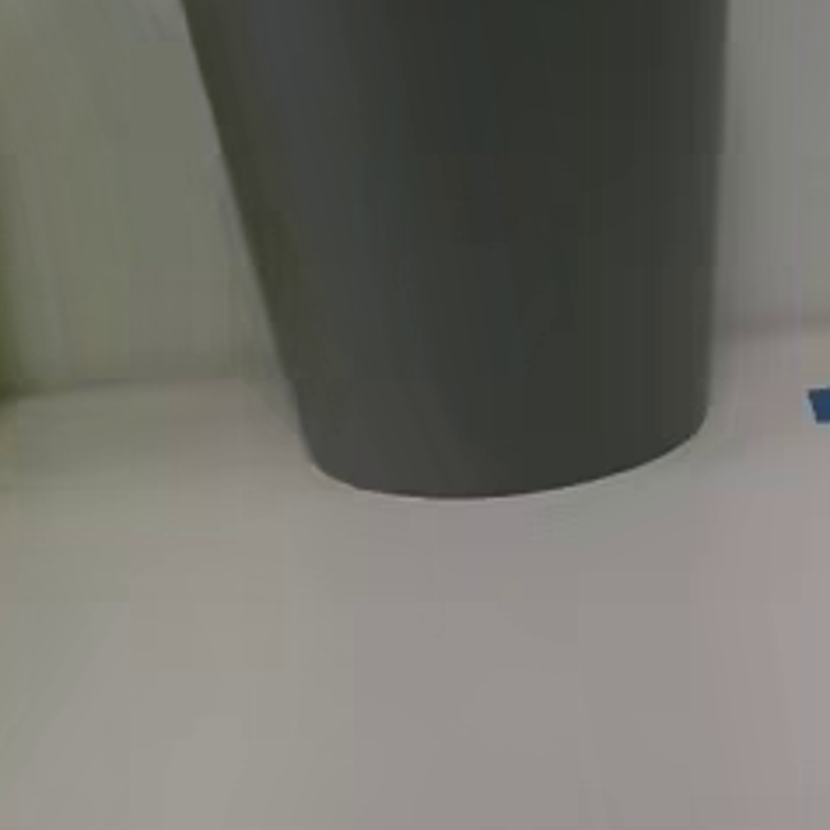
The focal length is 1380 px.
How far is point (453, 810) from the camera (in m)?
0.310
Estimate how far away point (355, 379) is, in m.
0.471
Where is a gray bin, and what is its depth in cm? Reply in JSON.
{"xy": [460, 61], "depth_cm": 40.7}
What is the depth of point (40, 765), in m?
0.344
